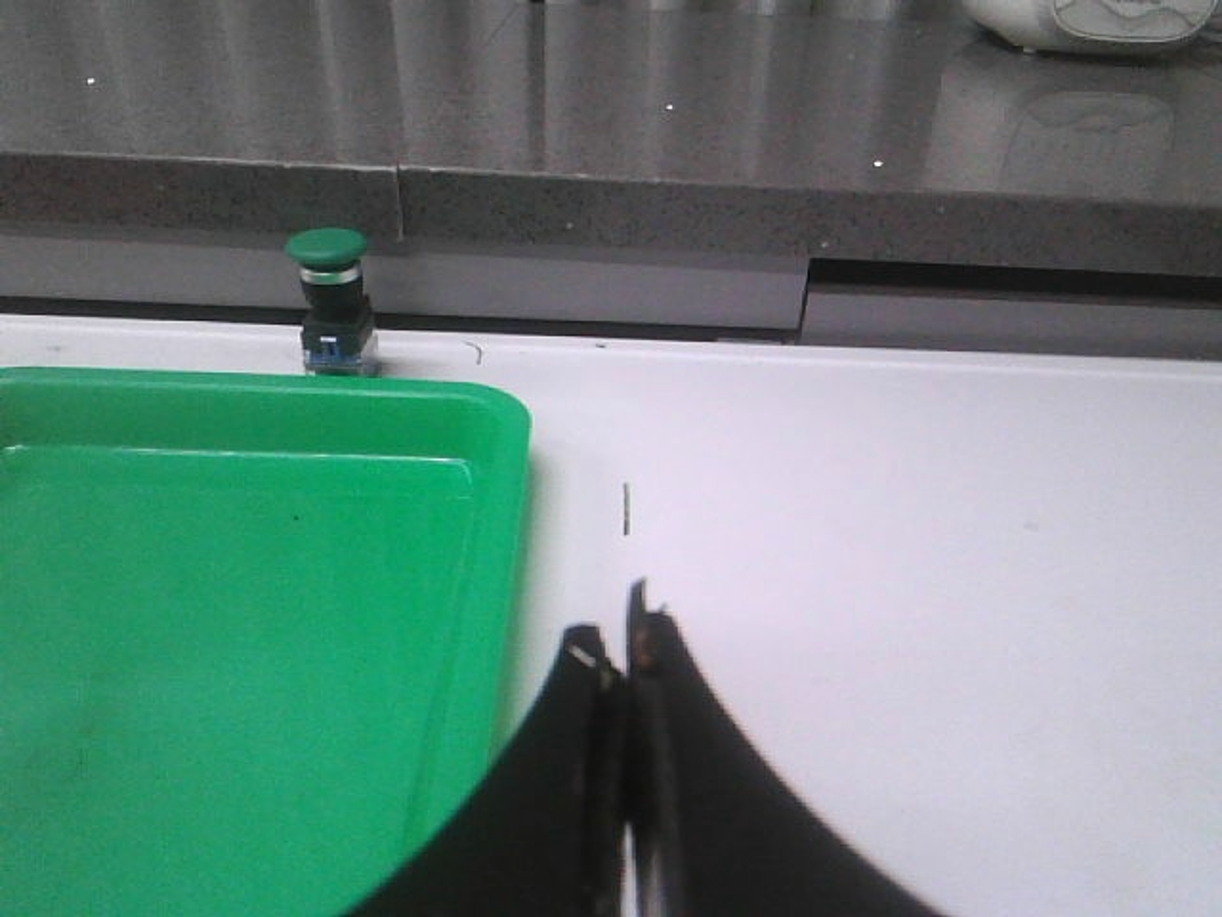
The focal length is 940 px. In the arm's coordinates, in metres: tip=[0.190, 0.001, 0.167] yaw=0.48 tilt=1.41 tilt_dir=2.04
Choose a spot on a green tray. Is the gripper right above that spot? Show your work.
Green tray: pixel (249, 631)
Where the gripper would land: below the picture
Offset right in the picture ≈ -0.128 m
Offset up in the picture ≈ 0.168 m
Picture right, in the arm's axes = (cos(yaw), sin(yaw)) = (cos(0.48), sin(0.48)) = (0.887, 0.462)
Picture up, in the arm's axes = (-sin(yaw), cos(yaw)) = (-0.462, 0.887)
Move = offset right × picture right + offset up × picture up = -0.128 × (0.887, 0.462) + 0.168 × (-0.462, 0.887) = (-0.191, 0.090) m
Goal = tip + move = (0.190, 0.001) + (-0.191, 0.090) = (-0.001, 0.091) m
Distance to move = √((-0.191)² + 0.090²) = 0.211 m
Lined up (within 0.02 m)? 0.211 ≥ 0.02, so no
